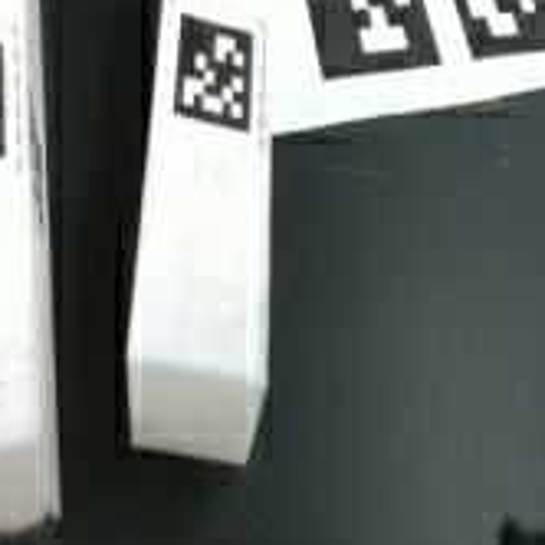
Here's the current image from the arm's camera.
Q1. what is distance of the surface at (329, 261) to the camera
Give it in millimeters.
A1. 160 millimetres

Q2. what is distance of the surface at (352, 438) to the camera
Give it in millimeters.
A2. 144 millimetres

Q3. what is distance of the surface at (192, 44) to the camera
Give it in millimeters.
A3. 137 millimetres

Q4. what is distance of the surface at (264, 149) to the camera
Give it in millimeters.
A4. 131 millimetres

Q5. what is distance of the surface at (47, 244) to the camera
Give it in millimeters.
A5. 139 millimetres

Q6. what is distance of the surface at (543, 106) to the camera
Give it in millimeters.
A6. 199 millimetres

